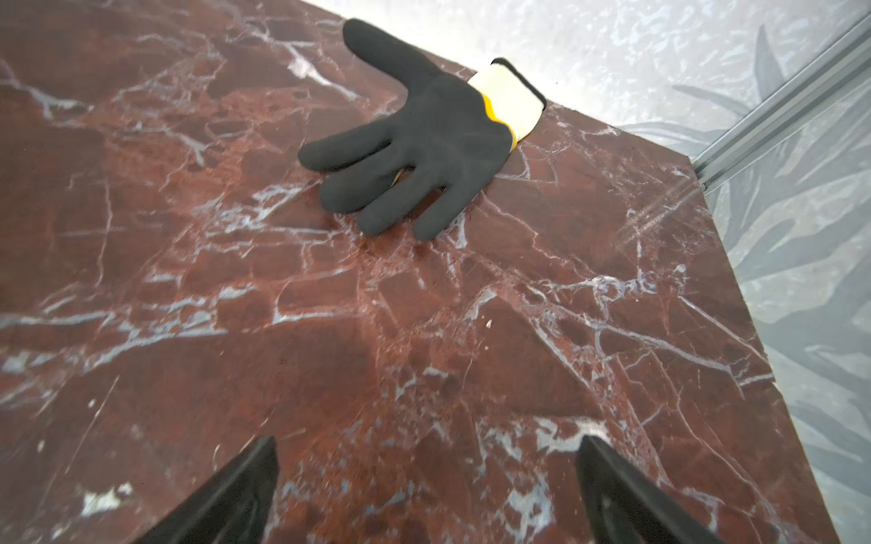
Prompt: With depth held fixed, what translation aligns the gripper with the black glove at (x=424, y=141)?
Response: left by 0.003 metres, up by 0.068 metres

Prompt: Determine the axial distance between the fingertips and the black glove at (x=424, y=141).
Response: 0.182 metres

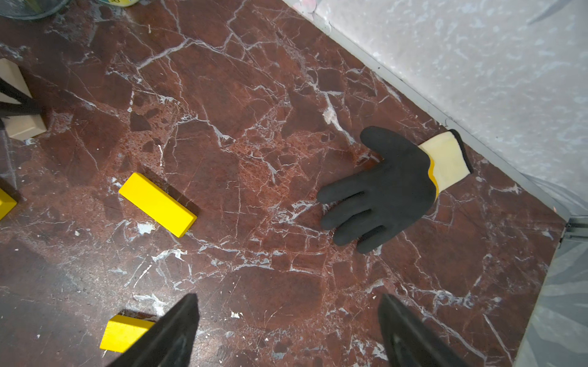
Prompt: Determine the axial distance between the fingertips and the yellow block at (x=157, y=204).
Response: 0.156 metres

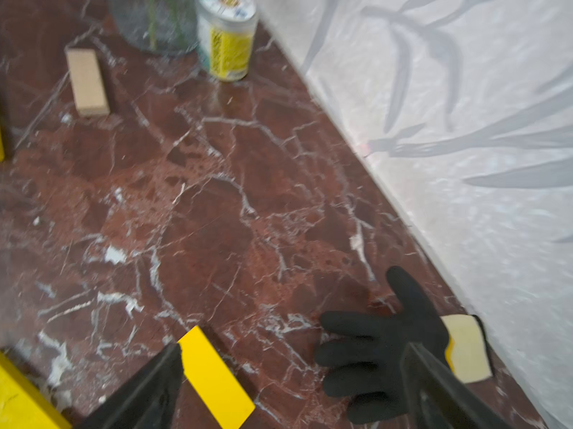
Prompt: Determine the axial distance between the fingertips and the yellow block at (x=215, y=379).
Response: 0.075 metres

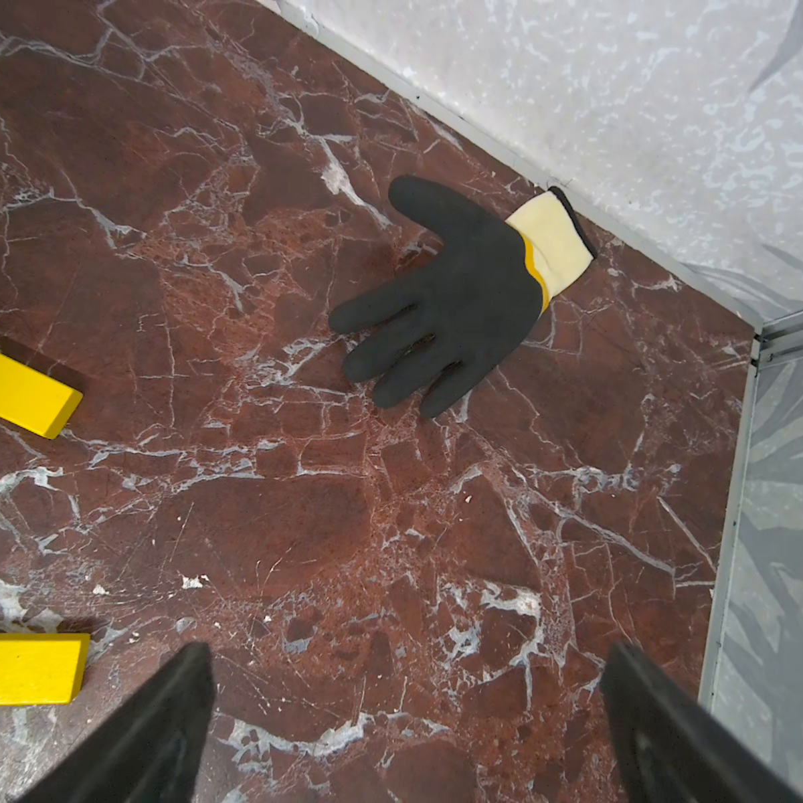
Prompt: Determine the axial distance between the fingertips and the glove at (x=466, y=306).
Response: 0.280 metres

